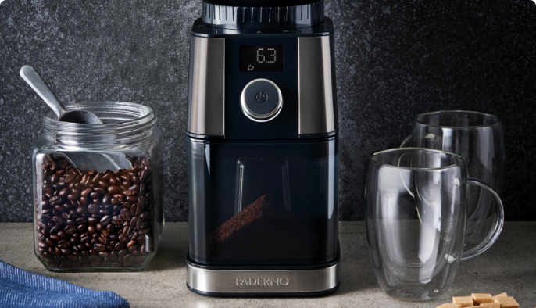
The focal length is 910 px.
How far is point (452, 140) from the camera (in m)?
0.829
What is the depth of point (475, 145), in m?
0.831
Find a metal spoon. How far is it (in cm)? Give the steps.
Position in the image: (77, 119)
Edge pixels: (23, 66), (112, 170)
Span in pixels = sqrt((112 - 23)^2 + (170 - 66)^2) = 137 px
True span ≈ 12.6 cm
Depth = focal length * true span / span in pixels = 910 * 12.6 / 137 = 83.7 cm
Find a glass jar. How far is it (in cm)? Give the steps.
Position in the image: (98, 189)
Edge pixels: (88, 270), (108, 102)
Span in pixels = sqrt((108 - 88)^2 + (270 - 102)^2) = 169 px
True span ≈ 15.3 cm
Depth = focal length * true span / span in pixels = 910 * 15.3 / 169 = 82.4 cm
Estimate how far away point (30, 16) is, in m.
0.911
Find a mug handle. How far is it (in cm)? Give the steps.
Position in the image: (497, 225)
Edge pixels: (483, 252), (491, 188)
Span in pixels = sqrt((491 - 483)^2 + (252 - 188)^2) = 64 px
True span ≈ 5.6 cm
Depth = focal length * true span / span in pixels = 910 * 5.6 / 64 = 79.6 cm
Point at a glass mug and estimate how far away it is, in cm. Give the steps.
Position in the image: (418, 220)
Edge pixels: (416, 299), (421, 148)
Span in pixels = sqrt((421 - 416)^2 + (299 - 148)^2) = 151 px
True span ≈ 12.6 cm
Depth = focal length * true span / span in pixels = 910 * 12.6 / 151 = 75.9 cm
